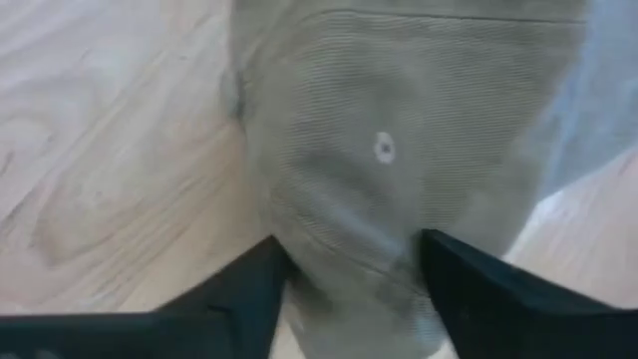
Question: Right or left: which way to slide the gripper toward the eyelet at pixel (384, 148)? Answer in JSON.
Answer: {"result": "right"}

